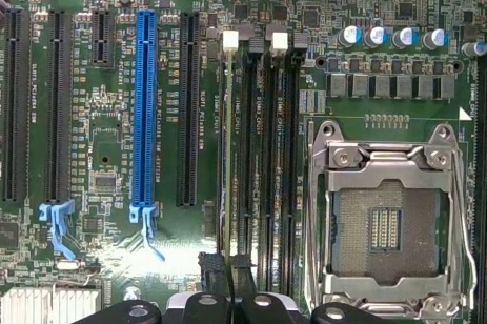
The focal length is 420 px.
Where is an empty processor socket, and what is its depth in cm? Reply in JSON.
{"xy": [388, 223], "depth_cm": 19.8}
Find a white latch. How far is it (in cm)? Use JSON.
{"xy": [230, 41], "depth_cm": 18.2}
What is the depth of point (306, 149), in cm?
19.9
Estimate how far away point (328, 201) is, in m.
0.197
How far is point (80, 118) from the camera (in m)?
0.200
